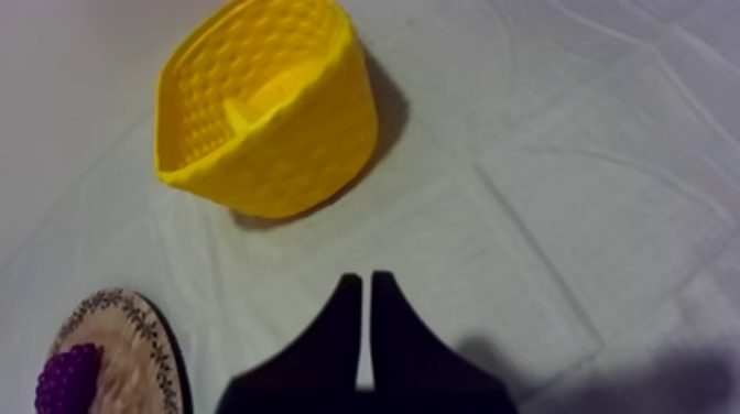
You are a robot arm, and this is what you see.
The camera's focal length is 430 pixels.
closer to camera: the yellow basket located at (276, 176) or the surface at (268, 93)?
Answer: The nearer one is the yellow basket located at (276, 176).
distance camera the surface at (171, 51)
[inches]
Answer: I'd say 20.4 inches.
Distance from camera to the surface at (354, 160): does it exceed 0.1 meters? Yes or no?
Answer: Yes
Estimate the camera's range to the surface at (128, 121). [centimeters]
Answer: 55.3 centimeters from the camera.
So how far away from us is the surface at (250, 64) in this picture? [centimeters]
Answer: About 42.8 centimeters.
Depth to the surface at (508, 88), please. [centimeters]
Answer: Close to 33.0 centimeters.
